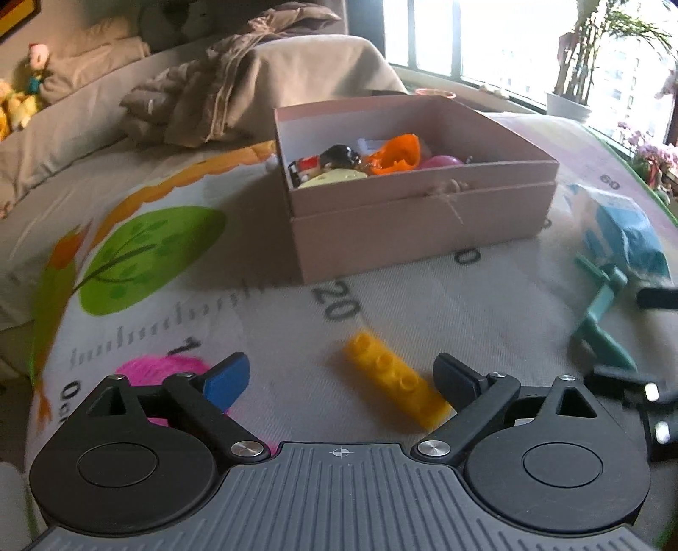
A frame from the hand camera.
Prompt: How far does the spot at pixel x=306, y=357 sit from the spot at pixel x=503, y=109? (Unit: millimetres) Answer in JSON.
Response: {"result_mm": 2663}

Prompt: distance from camera to the spot at pixel x=277, y=240? (Unit: millimetres) Answer in JSON.
Response: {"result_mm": 242}

Prompt: Okay, how far behind the spot at pixel x=240, y=459 does the spot at pixel x=439, y=210 sit? (Unit: millimetres) Answer in JSON.
Response: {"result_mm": 130}

